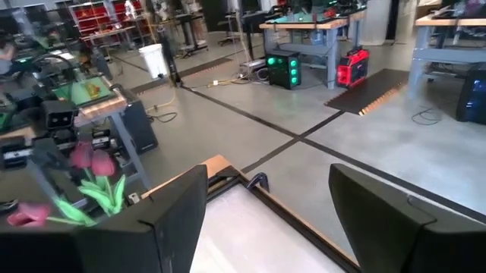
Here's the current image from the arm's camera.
How much distance separates the camera from the red tulip at (x=31, y=215)? Tell me briefly.
36.9 cm.
alignment move for the red tulip at (x=31, y=215)? Answer in a sentence.
Jog 33.0 cm to the left and 19.0 cm down.
